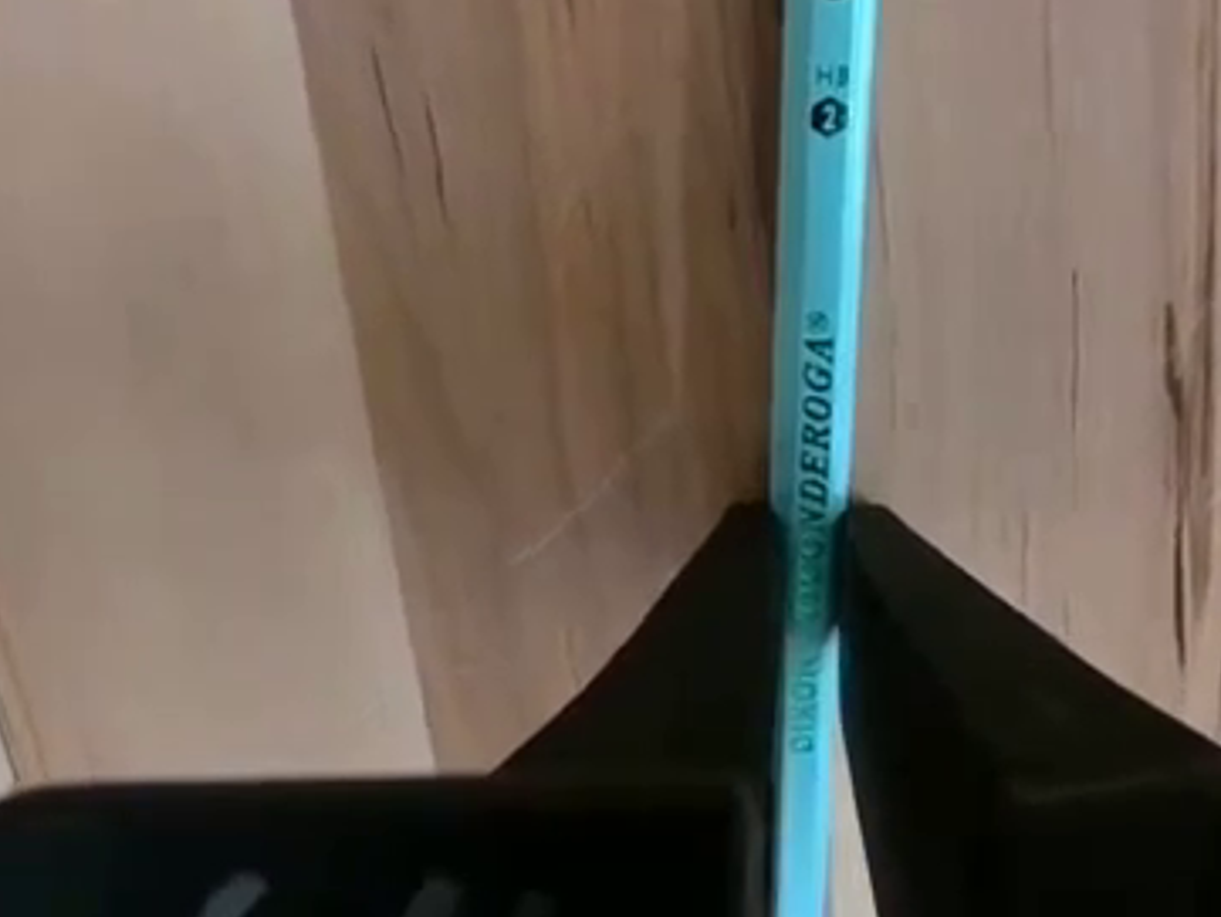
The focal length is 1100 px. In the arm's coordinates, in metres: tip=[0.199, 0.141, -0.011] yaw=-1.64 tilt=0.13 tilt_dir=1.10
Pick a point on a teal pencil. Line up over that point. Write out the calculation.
Teal pencil: at (816, 262)
Where the gripper would land: (823, 524)
Offset right in the picture ≈ -0.002 m
Offset up in the picture ≈ 0.030 m
Picture right, in the arm's axes = (cos(yaw), sin(yaw)) = (cos(-1.64), sin(-1.64)) = (-0.069, -0.998)
Picture up, in the arm's axes = (-sin(yaw), cos(yaw)) = (0.998, -0.069)
Move = offset right * picture right + offset up * picture up = -0.002 * (-0.069, -0.998) + 0.030 * (0.998, -0.069) = (0.030, 0.000) m
New position = tip + move = (0.199, 0.141) + (0.030, 0.000) = (0.229, 0.141) m
Distance to move = sqrt(0.030^2 + 0.000^2) = 0.030 m
Already lined up (within 0.02 m)? 0.030 >= 0.02, so no
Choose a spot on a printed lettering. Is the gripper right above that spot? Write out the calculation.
Printed lettering: at (803, 485)
Where the gripper would land: (823, 524)
Offset right in the picture ≈ -0.003 m
Offset up in the picture ≈ 0.008 m
Picture right, in the arm's axes = (cos(yaw), sin(yaw)) = (cos(-1.64), sin(-1.64)) = (-0.069, -0.998)
Picture up, in the arm's axes = (-sin(yaw), cos(yaw)) = (0.998, -0.069)
Move = offset right * picture right + offset up * picture up = -0.003 * (-0.069, -0.998) + 0.008 * (0.998, -0.069) = (0.008, 0.002) m
New position = tip + move = (0.199, 0.141) + (0.008, 0.002) = (0.207, 0.143) m
Distance to move = sqrt(0.008^2 + 0.002^2) = 0.008 m
Lined up (within 0.02 m)? 0.008 < 0.02, so yes
